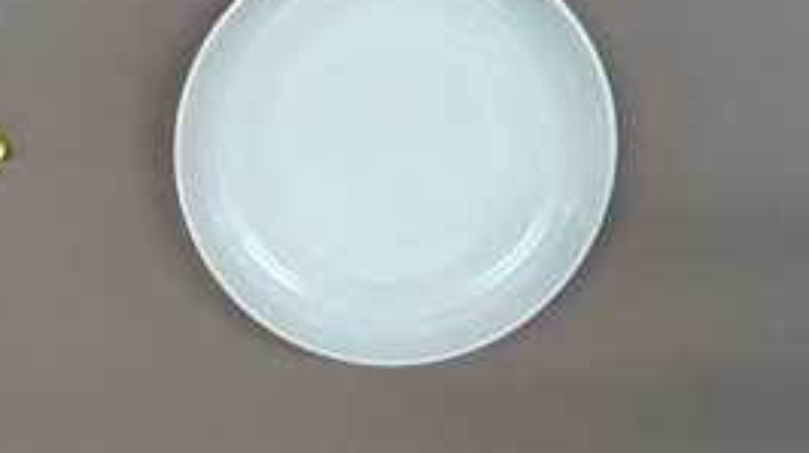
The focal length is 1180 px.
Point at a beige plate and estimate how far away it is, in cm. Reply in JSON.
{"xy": [396, 150], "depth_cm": 54.7}
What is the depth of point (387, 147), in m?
0.546
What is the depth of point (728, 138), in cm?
54.6
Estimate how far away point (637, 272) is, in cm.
56.5
